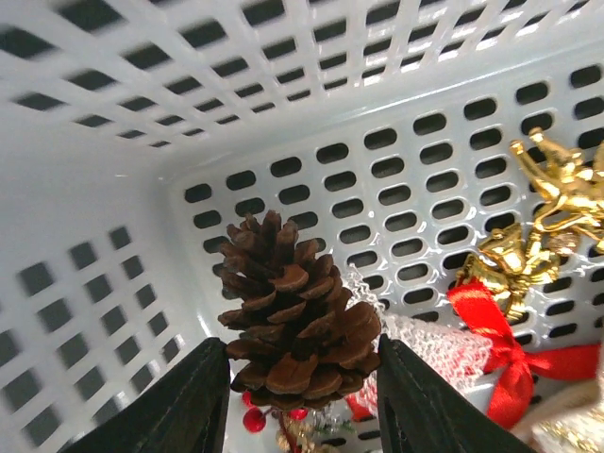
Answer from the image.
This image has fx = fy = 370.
Question: which is nearer, the surface at (409, 332) or the brown pine cone
Answer in a sentence. Not visible? Then just say "n/a".
Answer: Out of the surface at (409, 332) and the brown pine cone, closest to the camera is the brown pine cone.

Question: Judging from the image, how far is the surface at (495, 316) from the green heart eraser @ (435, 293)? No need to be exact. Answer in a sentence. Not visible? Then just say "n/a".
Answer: n/a

Question: Point to the red ribbon bow, then give the depth in mm. Not visible? Then just say "n/a".
Answer: (494, 330), 129 millimetres

